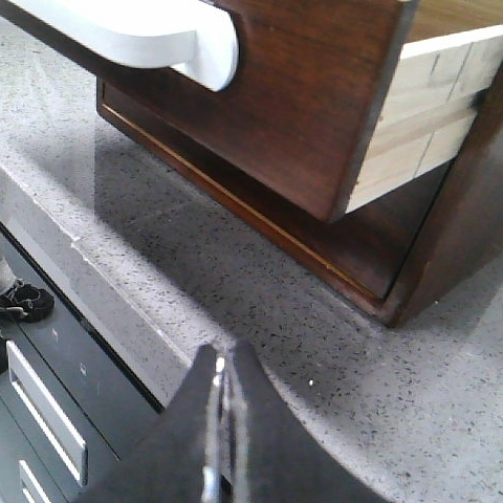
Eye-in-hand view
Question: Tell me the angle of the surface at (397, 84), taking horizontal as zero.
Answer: Around 89 degrees.

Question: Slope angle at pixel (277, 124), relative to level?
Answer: Around 85 degrees.

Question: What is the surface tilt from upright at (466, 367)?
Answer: Around 90 degrees.

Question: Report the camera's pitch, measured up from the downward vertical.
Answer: Around 54 degrees.

